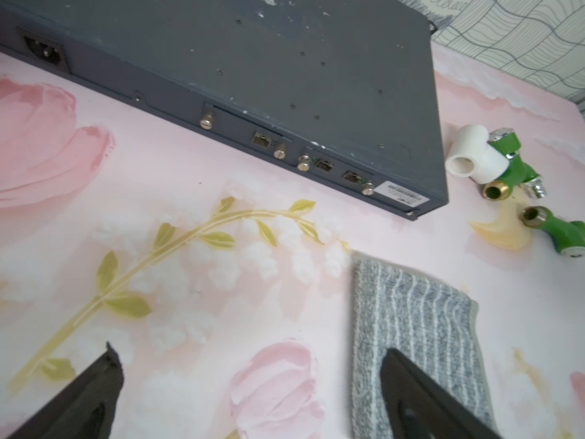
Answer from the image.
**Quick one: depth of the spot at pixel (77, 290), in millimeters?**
160 millimeters from the camera.

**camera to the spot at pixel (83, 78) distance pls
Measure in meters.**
I'd say 0.199 meters.

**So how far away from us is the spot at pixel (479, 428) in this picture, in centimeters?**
Around 7.0 centimeters.

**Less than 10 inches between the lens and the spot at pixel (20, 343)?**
yep

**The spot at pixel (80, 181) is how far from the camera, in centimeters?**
Somewhere near 18.2 centimeters.

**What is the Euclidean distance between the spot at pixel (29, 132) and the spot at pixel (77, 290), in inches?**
Close to 4.8 inches.

